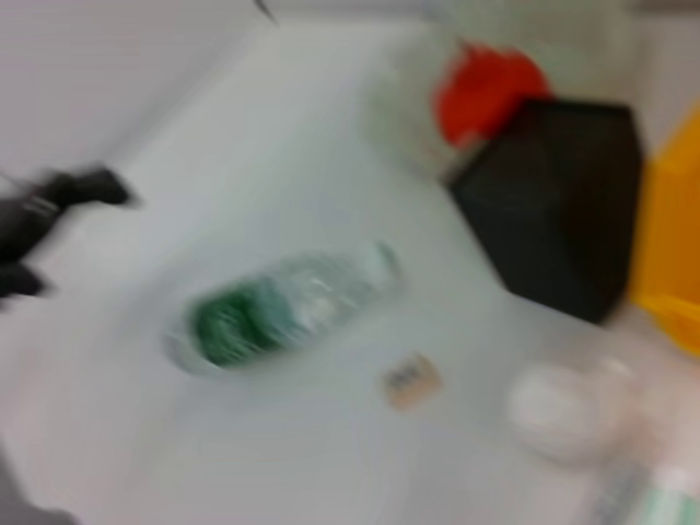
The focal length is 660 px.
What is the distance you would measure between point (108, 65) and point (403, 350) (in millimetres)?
611

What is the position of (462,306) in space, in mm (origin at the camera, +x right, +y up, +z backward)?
(72, -29, -454)

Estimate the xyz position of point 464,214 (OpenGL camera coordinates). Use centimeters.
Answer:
(6.0, 2.8, -37.0)

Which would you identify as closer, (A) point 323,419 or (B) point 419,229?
(A) point 323,419

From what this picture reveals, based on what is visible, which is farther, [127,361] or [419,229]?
[127,361]

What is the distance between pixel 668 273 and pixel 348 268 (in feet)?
0.797

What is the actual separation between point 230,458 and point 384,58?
1.636ft

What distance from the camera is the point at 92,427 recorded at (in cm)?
58.3

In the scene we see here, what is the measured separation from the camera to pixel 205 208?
0.754 meters

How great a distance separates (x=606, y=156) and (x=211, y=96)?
0.721 m

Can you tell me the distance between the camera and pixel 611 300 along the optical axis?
1.214 ft

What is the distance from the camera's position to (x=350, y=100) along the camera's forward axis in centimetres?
74.8

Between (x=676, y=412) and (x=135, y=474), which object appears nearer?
(x=676, y=412)

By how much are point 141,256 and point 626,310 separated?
54.5cm

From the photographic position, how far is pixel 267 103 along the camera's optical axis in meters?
0.865

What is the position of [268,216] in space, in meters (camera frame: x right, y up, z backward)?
(-0.090, 0.049, -0.670)

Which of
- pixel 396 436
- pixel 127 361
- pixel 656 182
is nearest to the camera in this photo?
pixel 656 182

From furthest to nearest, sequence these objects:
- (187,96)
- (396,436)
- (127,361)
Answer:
1. (187,96)
2. (127,361)
3. (396,436)

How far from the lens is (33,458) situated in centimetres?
59.9

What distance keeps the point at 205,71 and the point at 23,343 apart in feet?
1.403

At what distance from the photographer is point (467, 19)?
681 mm

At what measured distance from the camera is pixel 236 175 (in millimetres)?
770

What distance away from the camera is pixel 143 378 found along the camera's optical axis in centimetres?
59.1
